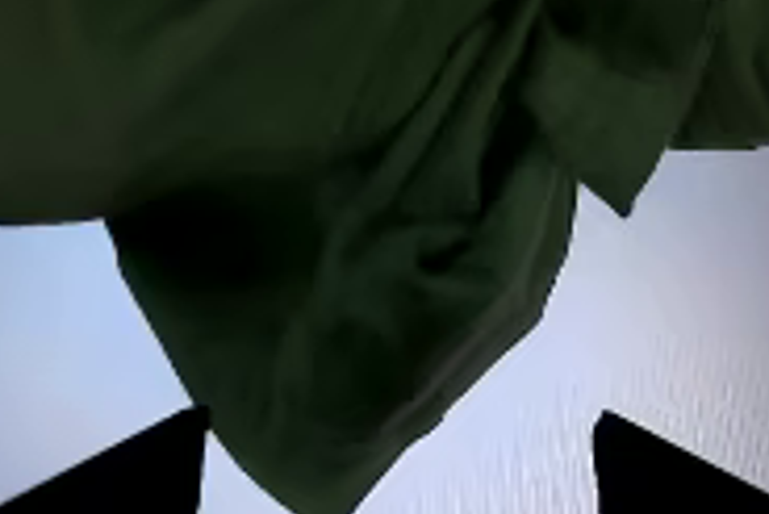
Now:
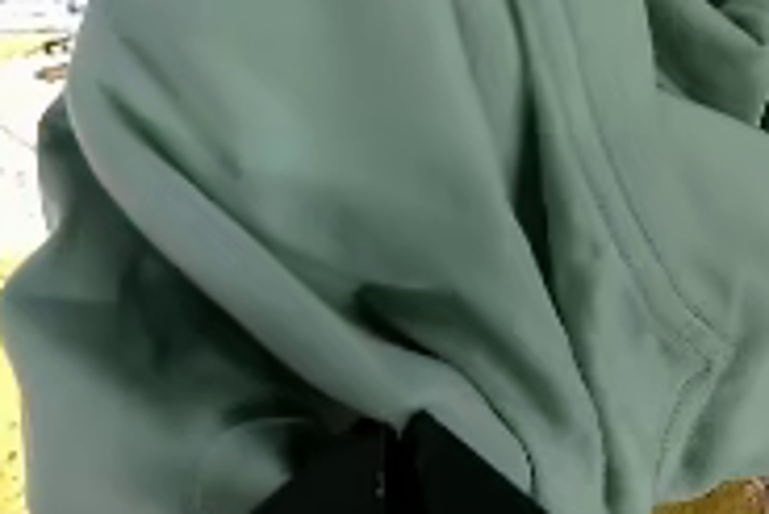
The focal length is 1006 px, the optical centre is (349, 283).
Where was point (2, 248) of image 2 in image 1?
out of view
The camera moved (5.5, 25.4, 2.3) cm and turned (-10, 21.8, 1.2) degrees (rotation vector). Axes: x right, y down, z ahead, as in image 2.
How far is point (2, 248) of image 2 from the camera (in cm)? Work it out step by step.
Same point in image 1: out of view, so can't triangulate
Depth by eye ≈ 23.9 cm
